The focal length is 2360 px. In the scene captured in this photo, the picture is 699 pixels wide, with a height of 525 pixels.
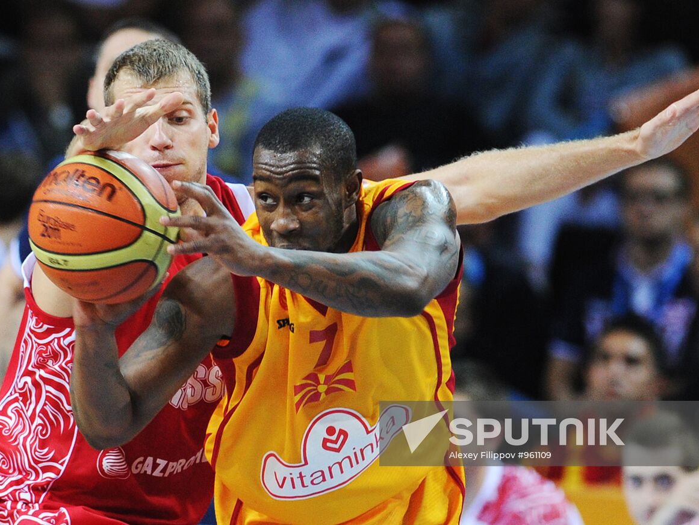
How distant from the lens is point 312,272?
236 inches

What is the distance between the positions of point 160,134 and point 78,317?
1.03 meters

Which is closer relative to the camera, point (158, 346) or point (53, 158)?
point (158, 346)

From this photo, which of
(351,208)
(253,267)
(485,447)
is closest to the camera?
(253,267)

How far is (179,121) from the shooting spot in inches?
301

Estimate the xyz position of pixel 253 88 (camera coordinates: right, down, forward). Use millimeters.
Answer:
(-710, -1283, 17391)

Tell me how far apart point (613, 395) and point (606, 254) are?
3.24 meters

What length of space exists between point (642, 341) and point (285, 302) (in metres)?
6.17

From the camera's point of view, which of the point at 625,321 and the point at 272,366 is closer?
the point at 272,366

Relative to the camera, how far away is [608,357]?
13.1 meters

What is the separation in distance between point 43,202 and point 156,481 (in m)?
1.69

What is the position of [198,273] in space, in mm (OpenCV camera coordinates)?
(-445, 32, 6945)

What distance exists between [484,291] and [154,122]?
8.89 m

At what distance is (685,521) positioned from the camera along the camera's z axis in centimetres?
1040

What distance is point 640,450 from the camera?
11086 millimetres

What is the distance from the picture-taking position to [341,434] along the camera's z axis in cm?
716

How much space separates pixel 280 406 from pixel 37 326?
0.97 m

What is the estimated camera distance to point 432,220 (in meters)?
6.77

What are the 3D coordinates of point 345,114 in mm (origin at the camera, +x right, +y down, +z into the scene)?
(-27, -1119, 17828)

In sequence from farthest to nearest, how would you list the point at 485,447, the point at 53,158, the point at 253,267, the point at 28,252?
the point at 53,158 → the point at 485,447 → the point at 28,252 → the point at 253,267

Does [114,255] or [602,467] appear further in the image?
[602,467]

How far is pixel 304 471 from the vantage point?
715cm

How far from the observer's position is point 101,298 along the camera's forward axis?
6398 millimetres
